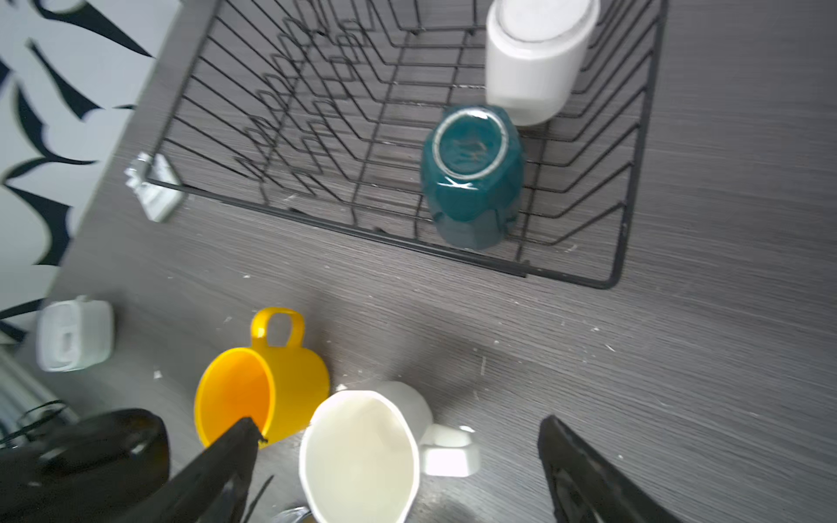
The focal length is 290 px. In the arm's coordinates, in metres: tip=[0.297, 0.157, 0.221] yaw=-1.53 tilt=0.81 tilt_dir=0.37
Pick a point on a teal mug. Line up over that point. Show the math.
Teal mug: pixel (473, 180)
Where the gripper would land: (465, 380)
Offset right in the image ~ 0.028 m
Offset up in the image ~ 0.121 m
Image right, in the arm's axes = (cos(yaw), sin(yaw)) = (cos(-1.53), sin(-1.53)) = (0.041, -0.999)
Image up, in the arm's axes = (-sin(yaw), cos(yaw)) = (0.999, 0.041)
Move = offset right * image right + offset up * image up = 0.028 * (0.041, -0.999) + 0.121 * (0.999, 0.041) = (0.122, -0.023) m
Target = tip + move = (0.297, 0.157) + (0.122, -0.023) = (0.419, 0.134) m
Distance to move = sqrt(0.122**2 + (-0.023)**2) = 0.124 m
Already lined up (within 0.02 m)? 0.124 >= 0.02, so no
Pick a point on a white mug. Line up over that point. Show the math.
White mug: pixel (534, 68)
Where the gripper would land: (465, 380)
Offset right in the image ~ 0.081 m
Offset up in the image ~ 0.228 m
Image right, in the arm's axes = (cos(yaw), sin(yaw)) = (cos(-1.53), sin(-1.53)) = (0.041, -0.999)
Image up, in the arm's axes = (-sin(yaw), cos(yaw)) = (0.999, 0.041)
Move = offset right * image right + offset up * image up = 0.081 * (0.041, -0.999) + 0.228 * (0.999, 0.041) = (0.231, -0.072) m
Target = tip + move = (0.297, 0.157) + (0.231, -0.072) = (0.528, 0.085) m
Distance to move = sqrt(0.231**2 + (-0.072)**2) = 0.242 m
Already lined up (within 0.02 m)? 0.242 >= 0.02, so no
